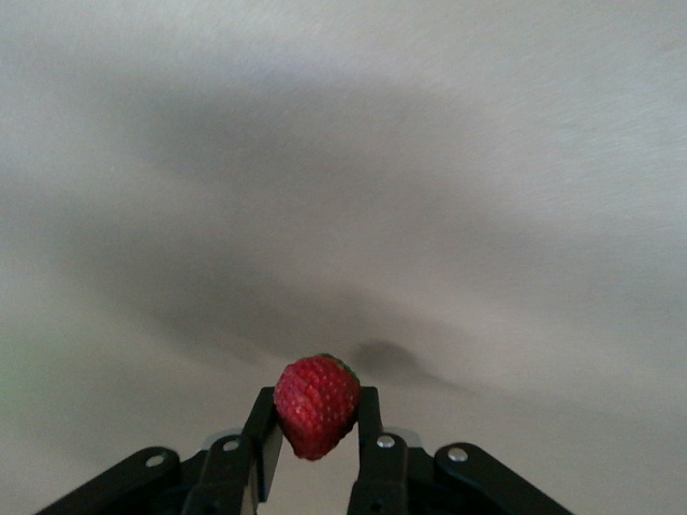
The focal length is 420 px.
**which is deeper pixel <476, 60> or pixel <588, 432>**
pixel <588, 432>

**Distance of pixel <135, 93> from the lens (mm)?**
174

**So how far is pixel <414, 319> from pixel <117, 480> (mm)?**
115

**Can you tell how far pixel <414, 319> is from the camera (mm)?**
173

